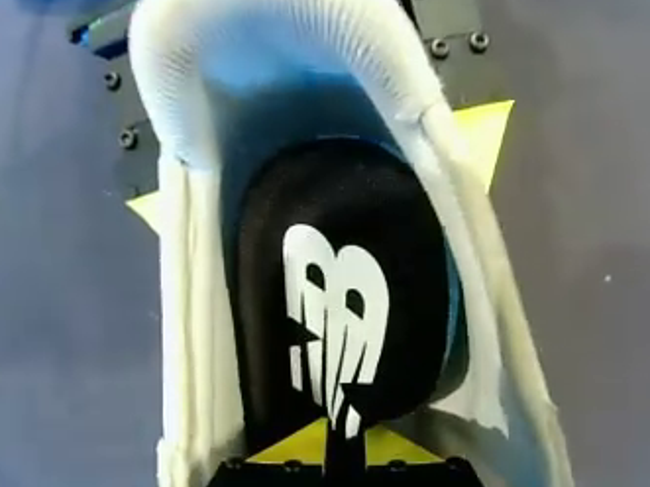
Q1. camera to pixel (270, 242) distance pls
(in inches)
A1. 4.0 inches

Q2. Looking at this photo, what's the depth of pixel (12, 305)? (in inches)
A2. 7.3 inches

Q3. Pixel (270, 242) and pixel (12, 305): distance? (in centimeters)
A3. 18.9 centimeters

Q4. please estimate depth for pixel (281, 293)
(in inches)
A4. 4.0 inches

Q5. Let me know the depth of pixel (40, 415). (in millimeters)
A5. 175 millimeters

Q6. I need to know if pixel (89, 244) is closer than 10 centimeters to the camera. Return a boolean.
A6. False

